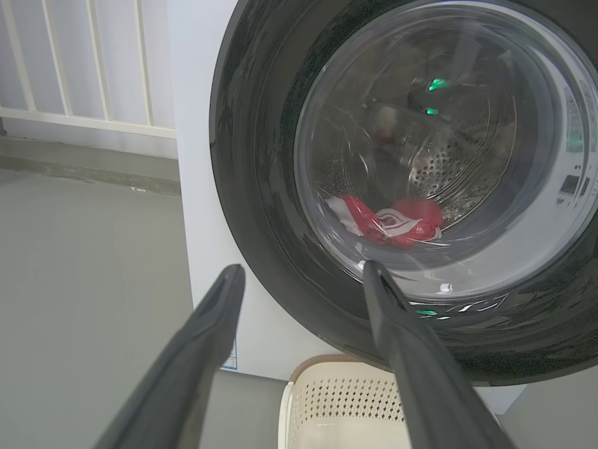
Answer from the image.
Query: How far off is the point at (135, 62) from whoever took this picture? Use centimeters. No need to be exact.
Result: 90
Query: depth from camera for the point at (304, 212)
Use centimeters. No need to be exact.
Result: 36
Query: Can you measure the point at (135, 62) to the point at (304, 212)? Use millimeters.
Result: 862
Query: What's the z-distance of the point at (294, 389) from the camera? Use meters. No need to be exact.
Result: 0.42
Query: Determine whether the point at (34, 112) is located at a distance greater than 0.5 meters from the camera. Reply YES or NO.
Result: YES
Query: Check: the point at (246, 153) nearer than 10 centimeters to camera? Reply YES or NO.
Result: NO
